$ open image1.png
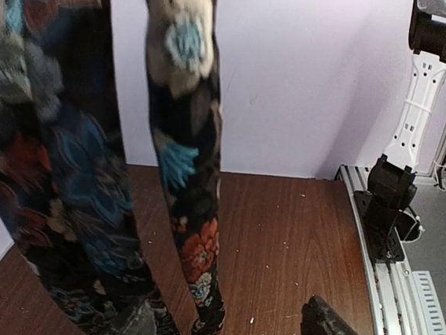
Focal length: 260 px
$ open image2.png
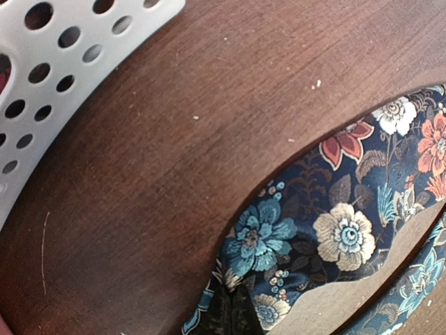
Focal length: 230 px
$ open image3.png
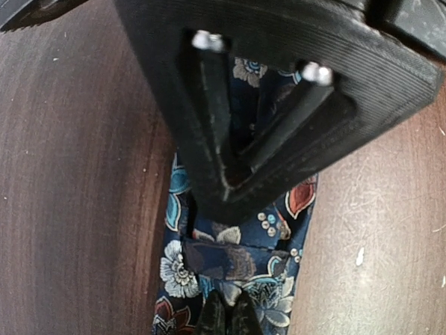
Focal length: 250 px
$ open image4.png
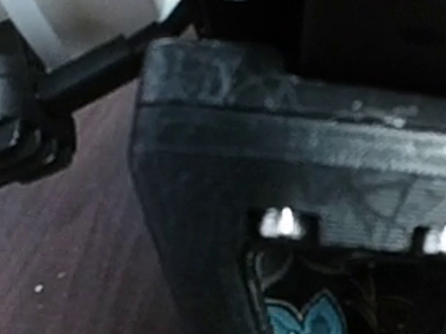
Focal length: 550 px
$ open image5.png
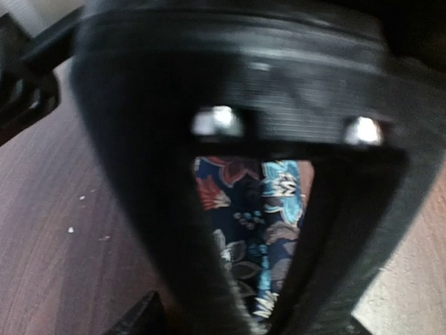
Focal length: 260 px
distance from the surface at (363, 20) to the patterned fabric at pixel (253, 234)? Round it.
~4 inches
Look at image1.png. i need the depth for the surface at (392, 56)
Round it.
~19 inches
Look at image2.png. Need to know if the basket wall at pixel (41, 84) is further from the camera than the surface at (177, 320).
No
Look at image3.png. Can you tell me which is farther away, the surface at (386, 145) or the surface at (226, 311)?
The surface at (386, 145)
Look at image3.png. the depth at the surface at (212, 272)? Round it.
~4 inches
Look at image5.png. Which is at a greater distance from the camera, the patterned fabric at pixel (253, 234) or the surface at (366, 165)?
The patterned fabric at pixel (253, 234)
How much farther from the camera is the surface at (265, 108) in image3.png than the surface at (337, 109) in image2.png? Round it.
1 inch
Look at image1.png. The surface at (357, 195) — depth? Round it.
~21 inches
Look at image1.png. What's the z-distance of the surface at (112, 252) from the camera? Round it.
~4 inches
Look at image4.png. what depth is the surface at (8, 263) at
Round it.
~6 inches
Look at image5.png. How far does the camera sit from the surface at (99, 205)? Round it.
~5 inches
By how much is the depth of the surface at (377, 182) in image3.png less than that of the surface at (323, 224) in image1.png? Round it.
15 inches
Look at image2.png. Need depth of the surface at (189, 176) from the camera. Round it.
~4 inches
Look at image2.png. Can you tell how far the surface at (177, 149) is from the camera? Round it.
~4 inches
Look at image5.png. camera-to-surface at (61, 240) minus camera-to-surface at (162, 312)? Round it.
~1 inch
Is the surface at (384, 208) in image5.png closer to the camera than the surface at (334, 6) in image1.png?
Yes
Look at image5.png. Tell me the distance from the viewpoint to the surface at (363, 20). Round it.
~1 inch
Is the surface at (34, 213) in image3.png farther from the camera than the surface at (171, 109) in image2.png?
Yes
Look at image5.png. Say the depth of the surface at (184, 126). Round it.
~1 inch
